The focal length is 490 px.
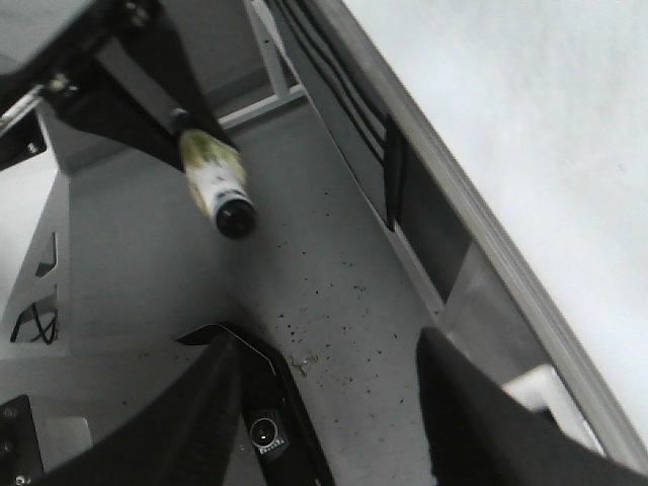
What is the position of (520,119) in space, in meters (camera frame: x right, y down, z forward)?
(0.107, -0.062, 0.276)

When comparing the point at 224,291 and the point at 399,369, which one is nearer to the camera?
the point at 399,369

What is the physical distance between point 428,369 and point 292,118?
1.281m

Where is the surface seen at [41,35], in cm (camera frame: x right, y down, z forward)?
(-7.0, -4.8, 12.3)

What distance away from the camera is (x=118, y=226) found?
1276 mm

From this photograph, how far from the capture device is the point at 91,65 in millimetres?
184

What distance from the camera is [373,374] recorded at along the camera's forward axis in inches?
41.09

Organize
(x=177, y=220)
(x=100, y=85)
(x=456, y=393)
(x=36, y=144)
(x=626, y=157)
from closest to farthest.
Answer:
(x=456, y=393) → (x=100, y=85) → (x=626, y=157) → (x=36, y=144) → (x=177, y=220)

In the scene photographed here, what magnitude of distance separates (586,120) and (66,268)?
1.650ft

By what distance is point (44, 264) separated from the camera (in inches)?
20.55

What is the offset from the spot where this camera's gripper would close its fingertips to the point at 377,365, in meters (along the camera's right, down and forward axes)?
(0.103, 0.248, 0.932)

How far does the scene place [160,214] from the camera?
127.5cm

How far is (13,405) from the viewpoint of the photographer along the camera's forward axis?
393 mm

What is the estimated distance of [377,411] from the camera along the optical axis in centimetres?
101.2

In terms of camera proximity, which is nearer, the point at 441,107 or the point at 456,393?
the point at 456,393

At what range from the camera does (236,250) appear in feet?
3.966

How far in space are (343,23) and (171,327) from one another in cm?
94.3

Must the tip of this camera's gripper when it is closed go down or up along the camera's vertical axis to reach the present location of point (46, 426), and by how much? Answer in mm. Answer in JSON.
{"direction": "down", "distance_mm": 126}

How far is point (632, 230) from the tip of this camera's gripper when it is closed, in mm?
191

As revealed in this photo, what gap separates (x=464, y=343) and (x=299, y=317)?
1.839 feet

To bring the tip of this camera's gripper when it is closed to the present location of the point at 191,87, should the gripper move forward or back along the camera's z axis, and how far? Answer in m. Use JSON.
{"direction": "forward", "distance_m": 0.094}

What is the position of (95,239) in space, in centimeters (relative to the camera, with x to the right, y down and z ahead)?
(-59.1, 1.8, 127.0)

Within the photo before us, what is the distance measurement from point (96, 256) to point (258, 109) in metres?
0.559

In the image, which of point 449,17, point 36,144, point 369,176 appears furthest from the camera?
point 369,176

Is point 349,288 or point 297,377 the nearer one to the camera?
point 297,377

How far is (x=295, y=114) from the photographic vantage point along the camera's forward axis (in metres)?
1.335

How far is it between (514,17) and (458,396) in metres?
0.252
